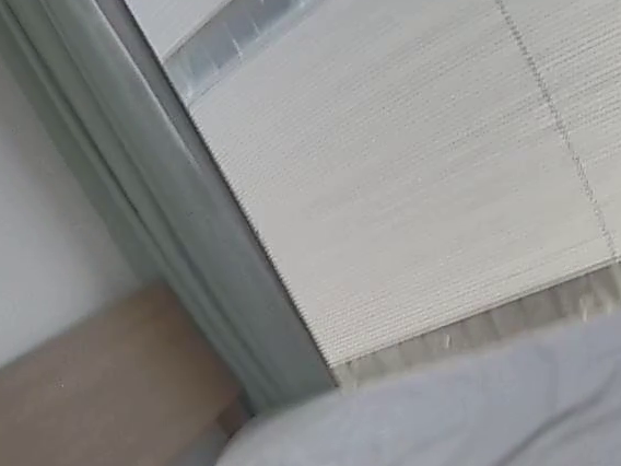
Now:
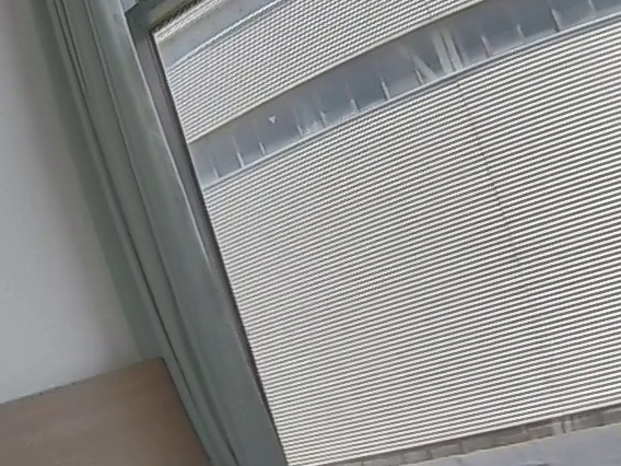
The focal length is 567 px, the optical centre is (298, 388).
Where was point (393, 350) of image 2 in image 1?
[430, 218]
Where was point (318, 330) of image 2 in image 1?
[336, 210]
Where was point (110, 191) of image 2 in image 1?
[61, 103]
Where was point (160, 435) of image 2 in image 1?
[177, 369]
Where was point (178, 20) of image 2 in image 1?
out of view
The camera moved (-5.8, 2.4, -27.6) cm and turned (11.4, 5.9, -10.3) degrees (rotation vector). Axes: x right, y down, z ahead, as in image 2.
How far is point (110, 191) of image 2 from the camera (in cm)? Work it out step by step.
Match in image 1: (61, 103)
Lens distortion: too large to triangulate
Depth by eye ~ 168.9 cm
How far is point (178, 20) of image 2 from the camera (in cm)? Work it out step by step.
Match in image 1: out of view, so can't triangulate
Depth by eye ~ 169.3 cm
